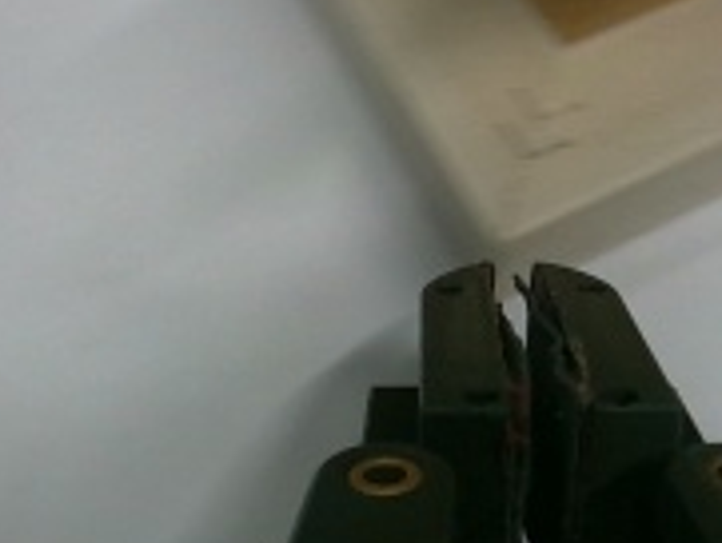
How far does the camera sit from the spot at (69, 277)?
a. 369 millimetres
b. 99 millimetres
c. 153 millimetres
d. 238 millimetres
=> c
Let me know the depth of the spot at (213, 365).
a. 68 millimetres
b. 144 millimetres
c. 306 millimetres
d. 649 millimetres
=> b
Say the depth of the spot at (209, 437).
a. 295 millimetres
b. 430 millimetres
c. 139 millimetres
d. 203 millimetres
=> c
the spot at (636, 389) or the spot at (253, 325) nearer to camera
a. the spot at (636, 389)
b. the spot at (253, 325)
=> a
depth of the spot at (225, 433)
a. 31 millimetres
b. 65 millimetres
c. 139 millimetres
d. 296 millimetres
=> c
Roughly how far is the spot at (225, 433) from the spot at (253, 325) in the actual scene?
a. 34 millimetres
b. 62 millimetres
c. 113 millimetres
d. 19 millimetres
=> d
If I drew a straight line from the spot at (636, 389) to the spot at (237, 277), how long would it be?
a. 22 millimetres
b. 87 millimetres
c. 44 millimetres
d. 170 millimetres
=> b
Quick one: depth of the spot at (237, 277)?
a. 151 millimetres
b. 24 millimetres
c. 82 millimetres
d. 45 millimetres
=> a
